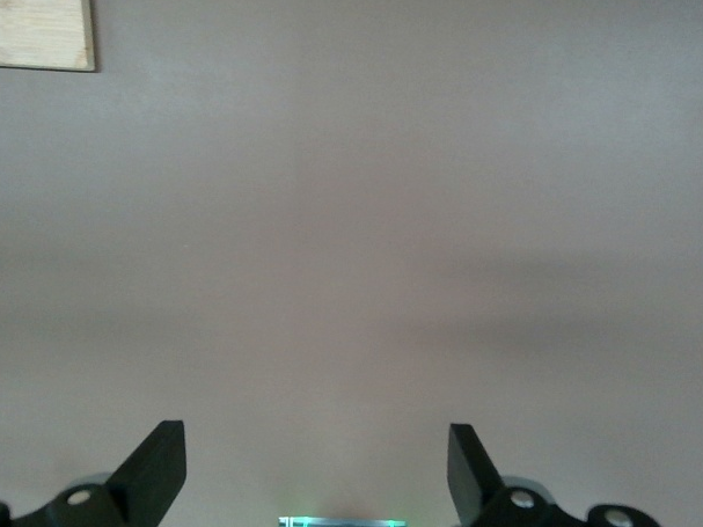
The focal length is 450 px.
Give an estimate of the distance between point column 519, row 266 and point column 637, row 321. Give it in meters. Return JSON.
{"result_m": 0.182}
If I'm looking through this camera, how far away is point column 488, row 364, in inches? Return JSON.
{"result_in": 23.9}
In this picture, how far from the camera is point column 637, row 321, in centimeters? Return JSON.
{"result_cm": 59.2}
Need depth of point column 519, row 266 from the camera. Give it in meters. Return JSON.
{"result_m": 0.575}
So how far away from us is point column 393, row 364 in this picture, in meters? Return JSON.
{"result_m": 0.608}
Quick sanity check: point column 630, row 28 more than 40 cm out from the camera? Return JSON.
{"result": true}
